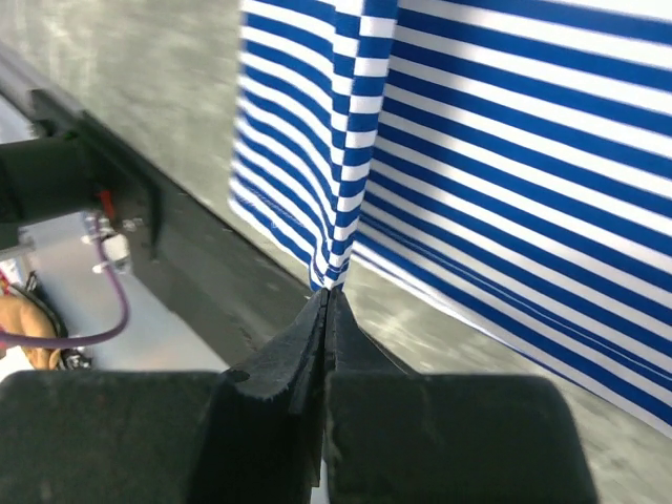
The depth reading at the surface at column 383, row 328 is 20.0 cm.
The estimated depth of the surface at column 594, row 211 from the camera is 12.3 cm.
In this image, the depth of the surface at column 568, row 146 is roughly 12.1 cm.
